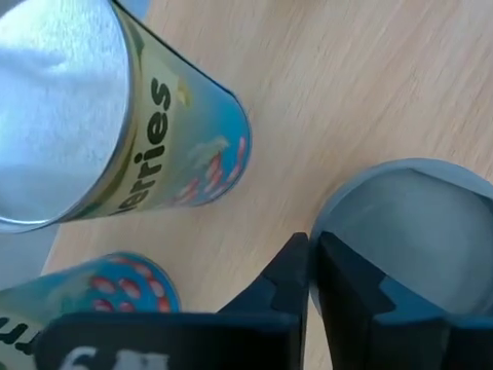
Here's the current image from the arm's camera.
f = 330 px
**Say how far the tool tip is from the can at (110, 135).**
The can at (110, 135) is 6.7cm away.

